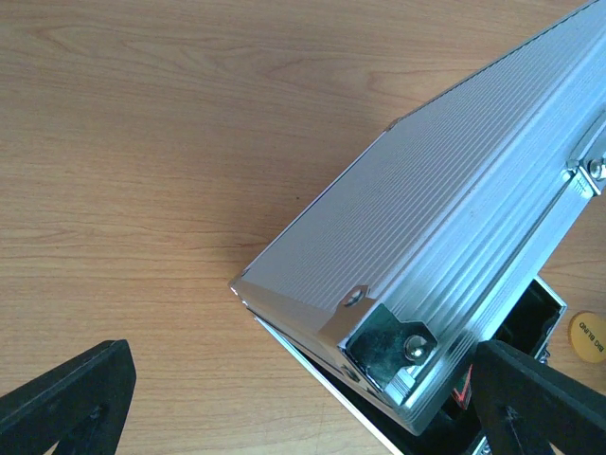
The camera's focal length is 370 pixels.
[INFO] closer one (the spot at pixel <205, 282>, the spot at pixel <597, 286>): the spot at pixel <205, 282>
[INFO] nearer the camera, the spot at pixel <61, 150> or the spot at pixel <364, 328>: the spot at pixel <364, 328>
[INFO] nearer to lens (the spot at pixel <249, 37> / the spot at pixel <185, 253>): the spot at pixel <185, 253>
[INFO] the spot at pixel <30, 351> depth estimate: 27.8 centimetres
